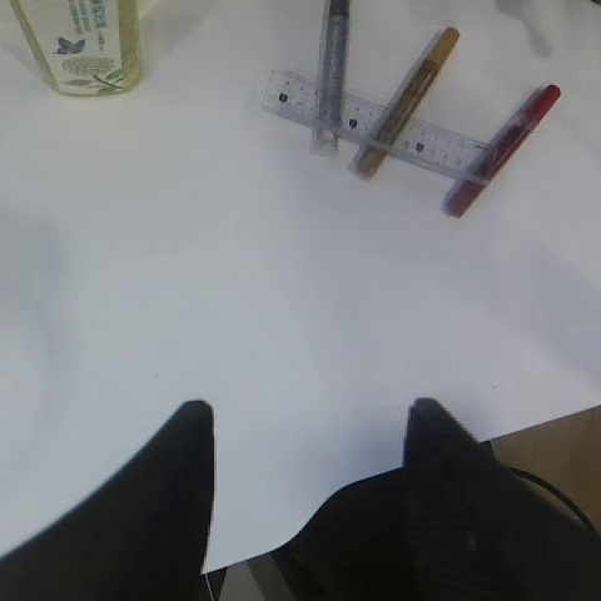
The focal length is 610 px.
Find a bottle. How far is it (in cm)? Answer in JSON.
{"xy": [83, 40], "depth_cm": 32.0}
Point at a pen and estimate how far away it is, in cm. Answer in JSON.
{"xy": [522, 124], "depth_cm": 45.2}
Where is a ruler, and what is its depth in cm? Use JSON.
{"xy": [426, 144], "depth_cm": 43.3}
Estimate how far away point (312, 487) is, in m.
0.402
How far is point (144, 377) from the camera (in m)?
0.385
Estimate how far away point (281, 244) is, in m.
0.412
